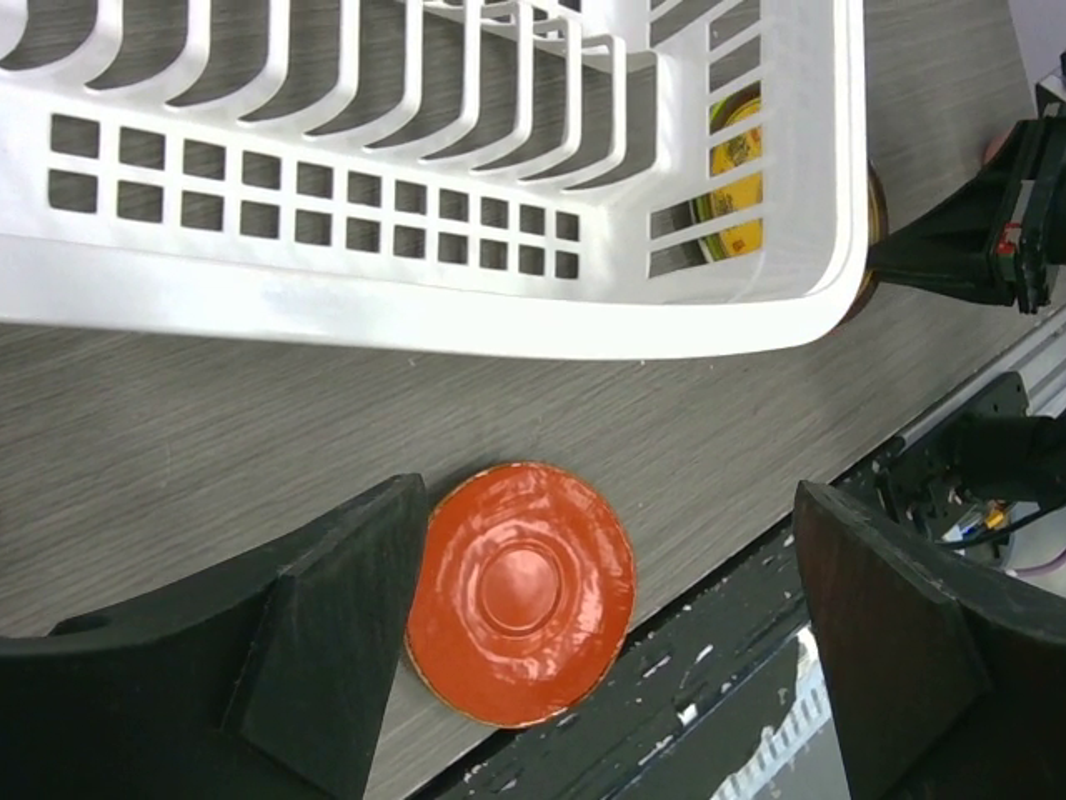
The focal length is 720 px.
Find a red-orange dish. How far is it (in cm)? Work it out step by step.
Position in the image: (522, 592)
Edges: (496, 725), (552, 465)
Size in pixels = √((552 − 496)² + (725 − 465)²) = 266 px
True size ≈ 11.9 cm
Depth = focal length × true size / size in pixels = 720 × 11.9 / 266 = 32.2 cm
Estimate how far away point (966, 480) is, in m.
0.530
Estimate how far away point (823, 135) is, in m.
0.279
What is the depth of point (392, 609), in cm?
12.8
